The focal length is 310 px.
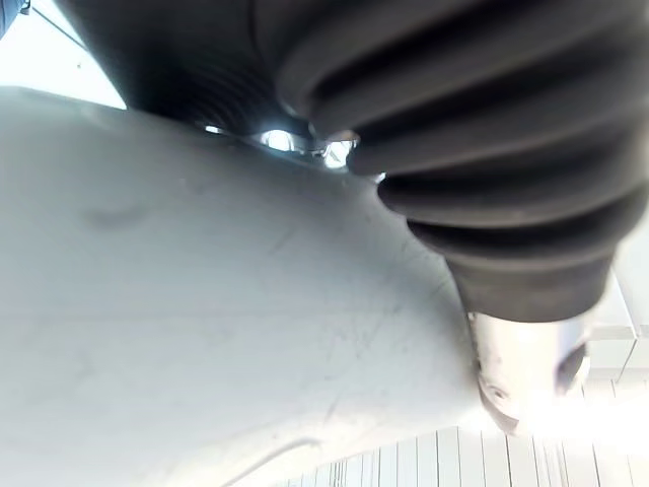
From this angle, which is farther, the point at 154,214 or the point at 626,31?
the point at 154,214

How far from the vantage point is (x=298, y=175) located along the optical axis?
3.17 inches

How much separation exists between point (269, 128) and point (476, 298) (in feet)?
0.22

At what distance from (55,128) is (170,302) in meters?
0.04

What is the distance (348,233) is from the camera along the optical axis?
8.8cm

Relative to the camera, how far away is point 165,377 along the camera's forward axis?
0.07 metres

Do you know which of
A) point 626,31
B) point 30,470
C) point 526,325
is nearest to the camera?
point 626,31

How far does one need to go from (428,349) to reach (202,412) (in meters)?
0.07

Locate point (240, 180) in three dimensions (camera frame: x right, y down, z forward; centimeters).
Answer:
(-2.2, -1.8, 7.5)

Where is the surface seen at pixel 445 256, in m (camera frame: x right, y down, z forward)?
(0.026, 0.001, 0.070)

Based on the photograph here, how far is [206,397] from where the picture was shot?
0.07 m

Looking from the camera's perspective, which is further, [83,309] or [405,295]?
[405,295]

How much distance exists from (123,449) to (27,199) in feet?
0.17

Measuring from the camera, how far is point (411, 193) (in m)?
0.06

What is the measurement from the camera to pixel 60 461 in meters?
0.06

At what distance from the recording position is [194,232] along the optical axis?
7.1 centimetres

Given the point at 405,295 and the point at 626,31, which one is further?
the point at 405,295

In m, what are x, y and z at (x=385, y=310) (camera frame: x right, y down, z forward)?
(0.016, 0.017, 0.092)

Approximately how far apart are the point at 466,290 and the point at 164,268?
7.3 cm

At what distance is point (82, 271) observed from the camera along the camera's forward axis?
62 millimetres

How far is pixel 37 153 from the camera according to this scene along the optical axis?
0.06 m

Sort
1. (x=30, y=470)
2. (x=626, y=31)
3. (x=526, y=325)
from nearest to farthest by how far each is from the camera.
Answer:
(x=626, y=31)
(x=30, y=470)
(x=526, y=325)
